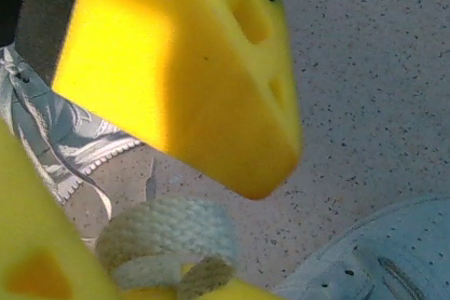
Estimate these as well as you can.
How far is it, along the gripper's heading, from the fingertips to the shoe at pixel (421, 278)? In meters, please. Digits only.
0.065
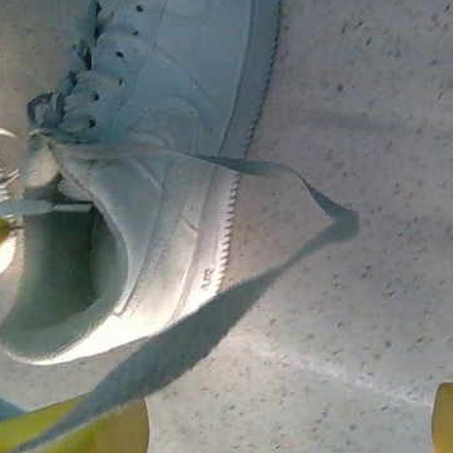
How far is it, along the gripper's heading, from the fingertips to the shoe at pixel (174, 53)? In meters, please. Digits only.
0.197
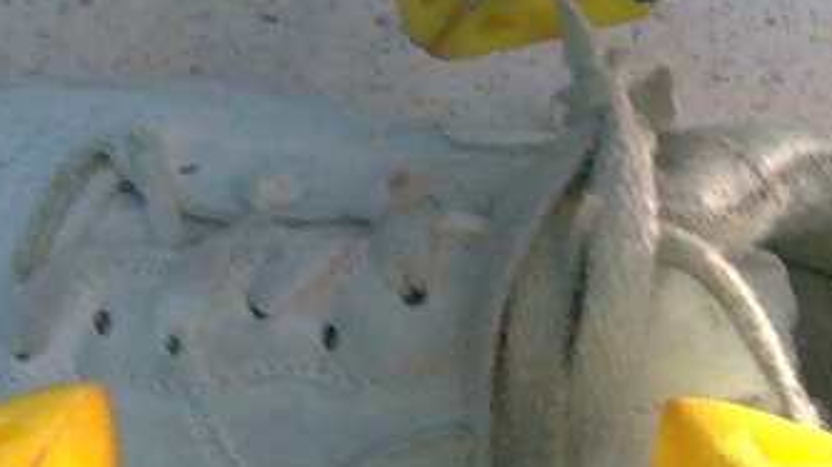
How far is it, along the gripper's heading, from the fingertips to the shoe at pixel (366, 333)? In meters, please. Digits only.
0.035
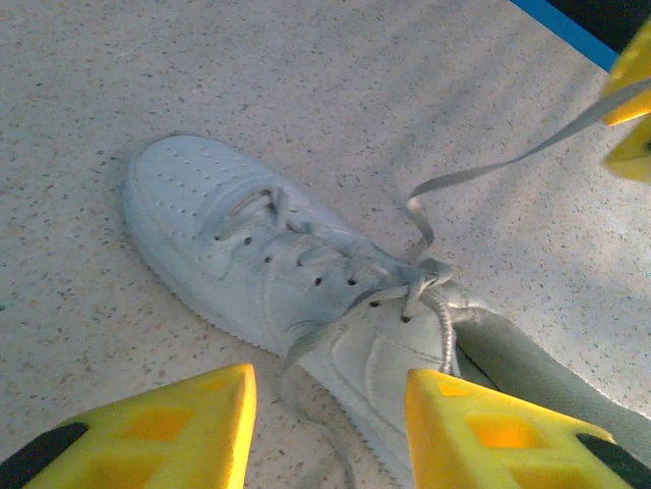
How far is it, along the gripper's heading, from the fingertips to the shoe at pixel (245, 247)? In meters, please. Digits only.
0.093
